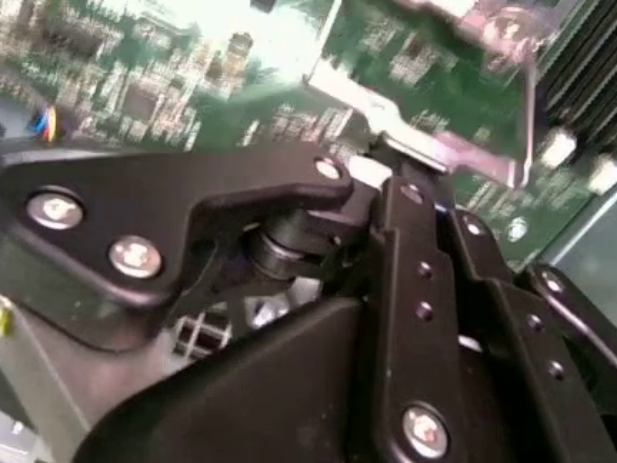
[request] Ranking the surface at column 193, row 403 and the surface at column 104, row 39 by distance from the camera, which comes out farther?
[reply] The surface at column 104, row 39
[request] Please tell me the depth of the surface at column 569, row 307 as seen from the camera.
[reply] 110mm
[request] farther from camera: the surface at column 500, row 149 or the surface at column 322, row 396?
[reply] The surface at column 500, row 149
